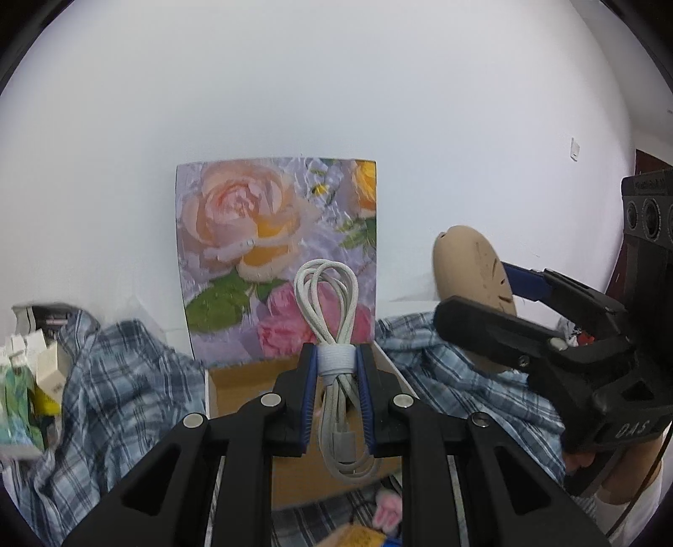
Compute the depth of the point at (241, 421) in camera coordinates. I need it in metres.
roughly 0.068 m

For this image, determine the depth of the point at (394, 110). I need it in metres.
roughly 0.379 m

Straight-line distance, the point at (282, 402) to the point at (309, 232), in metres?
roughly 0.304 m

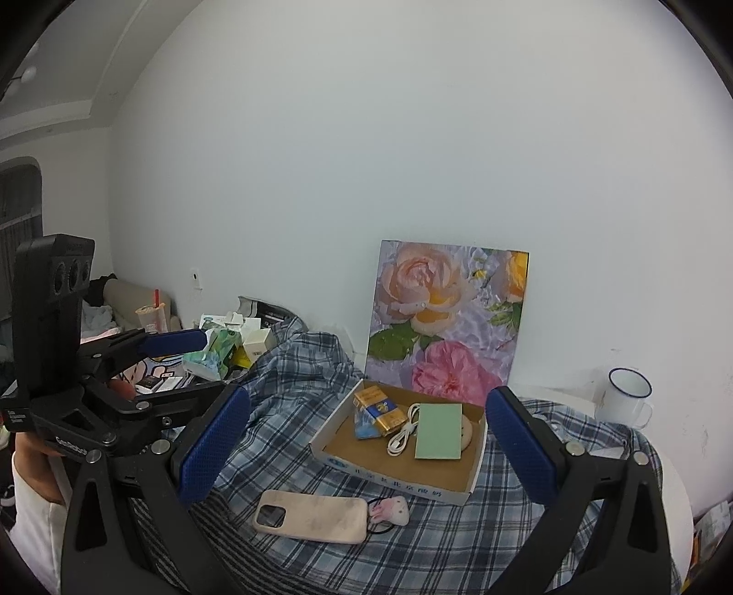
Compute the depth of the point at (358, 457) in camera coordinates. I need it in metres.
roughly 0.391 m

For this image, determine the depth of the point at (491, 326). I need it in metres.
roughly 0.467 m

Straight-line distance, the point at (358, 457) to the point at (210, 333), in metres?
roughly 0.401 m

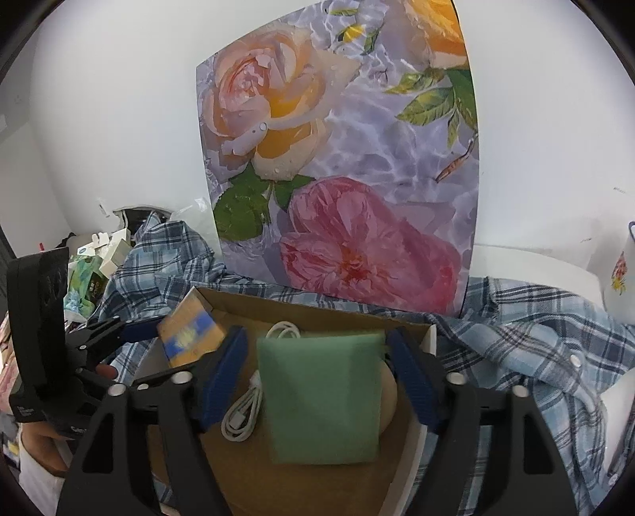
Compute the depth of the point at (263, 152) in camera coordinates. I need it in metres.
roughly 0.218 m

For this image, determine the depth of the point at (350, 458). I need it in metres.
roughly 0.121 m

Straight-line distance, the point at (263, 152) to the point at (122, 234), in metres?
roughly 0.421 m

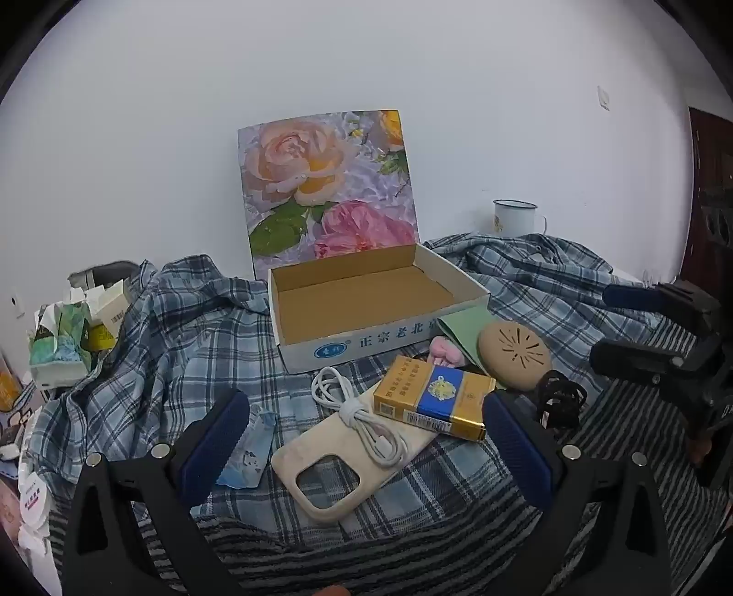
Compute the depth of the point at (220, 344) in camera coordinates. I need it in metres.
roughly 0.296 m

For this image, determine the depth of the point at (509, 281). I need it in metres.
roughly 0.376 m

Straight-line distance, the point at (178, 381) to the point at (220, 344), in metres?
roughly 0.071 m

